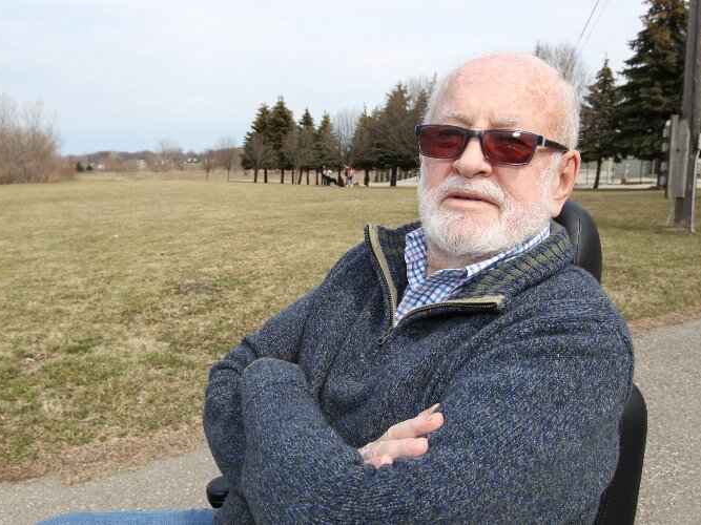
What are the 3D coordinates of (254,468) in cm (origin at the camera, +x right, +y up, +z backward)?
(-20, -43, -122)

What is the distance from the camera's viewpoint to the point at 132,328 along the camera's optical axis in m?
5.88

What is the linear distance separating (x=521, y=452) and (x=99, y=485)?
2811mm

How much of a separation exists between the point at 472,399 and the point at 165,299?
20.8ft

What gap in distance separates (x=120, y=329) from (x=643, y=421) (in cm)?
535

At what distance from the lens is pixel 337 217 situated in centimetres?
1755

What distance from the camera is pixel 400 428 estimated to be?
121 cm

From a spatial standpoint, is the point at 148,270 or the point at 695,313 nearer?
the point at 695,313

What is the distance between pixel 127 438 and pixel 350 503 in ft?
9.86

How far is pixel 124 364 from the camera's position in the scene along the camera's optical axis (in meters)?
4.80

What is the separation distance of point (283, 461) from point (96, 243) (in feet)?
41.5

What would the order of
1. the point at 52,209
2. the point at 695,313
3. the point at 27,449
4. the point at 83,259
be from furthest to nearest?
the point at 52,209
the point at 83,259
the point at 695,313
the point at 27,449

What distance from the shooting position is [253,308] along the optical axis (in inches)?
257

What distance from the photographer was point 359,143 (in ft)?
179

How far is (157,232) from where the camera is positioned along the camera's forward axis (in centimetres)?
1422

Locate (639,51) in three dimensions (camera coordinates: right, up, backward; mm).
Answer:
(16332, 11910, -33022)

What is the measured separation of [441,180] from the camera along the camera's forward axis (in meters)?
1.69

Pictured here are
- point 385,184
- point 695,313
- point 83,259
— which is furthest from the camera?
point 385,184

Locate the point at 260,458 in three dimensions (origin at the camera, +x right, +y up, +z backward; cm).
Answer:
(-19, -40, -121)

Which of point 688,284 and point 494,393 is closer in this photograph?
point 494,393

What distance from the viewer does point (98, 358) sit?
4.94 m

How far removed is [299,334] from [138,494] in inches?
73.9

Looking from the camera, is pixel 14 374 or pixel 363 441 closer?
pixel 363 441
